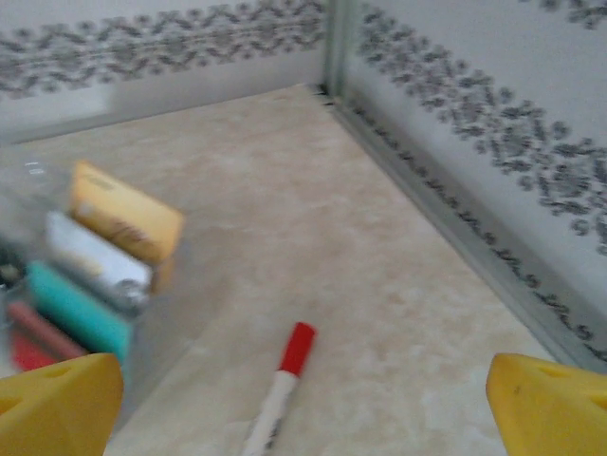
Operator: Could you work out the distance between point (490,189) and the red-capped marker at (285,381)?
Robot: 280 mm
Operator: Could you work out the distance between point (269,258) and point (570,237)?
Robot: 256 mm
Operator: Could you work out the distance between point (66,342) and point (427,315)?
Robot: 250 mm
